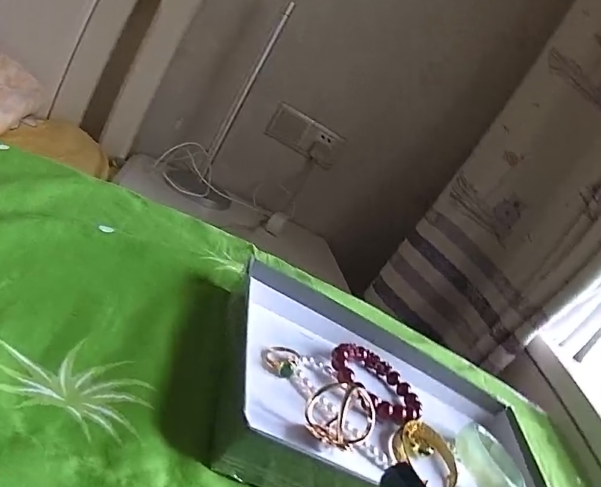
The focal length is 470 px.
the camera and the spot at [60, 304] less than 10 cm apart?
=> No.
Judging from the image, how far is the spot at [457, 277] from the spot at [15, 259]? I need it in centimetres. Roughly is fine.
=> 81 cm.
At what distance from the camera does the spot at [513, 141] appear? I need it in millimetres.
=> 860 mm.
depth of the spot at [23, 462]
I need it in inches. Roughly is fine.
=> 5 in.
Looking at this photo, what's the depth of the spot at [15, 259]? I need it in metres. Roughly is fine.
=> 0.23 m.
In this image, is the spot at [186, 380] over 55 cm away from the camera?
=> No.
